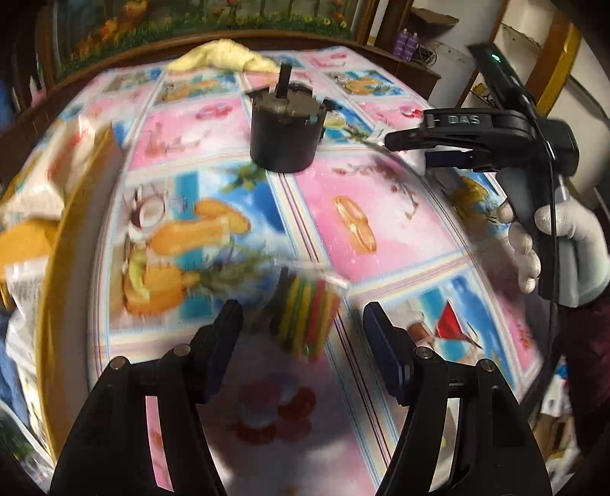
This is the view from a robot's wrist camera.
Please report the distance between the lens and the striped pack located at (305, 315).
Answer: 12.8 centimetres
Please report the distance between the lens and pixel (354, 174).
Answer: 20.1 centimetres
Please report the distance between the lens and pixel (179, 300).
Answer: 11.9 centimetres
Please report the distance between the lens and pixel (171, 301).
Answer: 11.7 centimetres
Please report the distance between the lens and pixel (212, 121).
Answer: 21.5 centimetres
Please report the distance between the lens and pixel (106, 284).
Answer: 11.1 centimetres
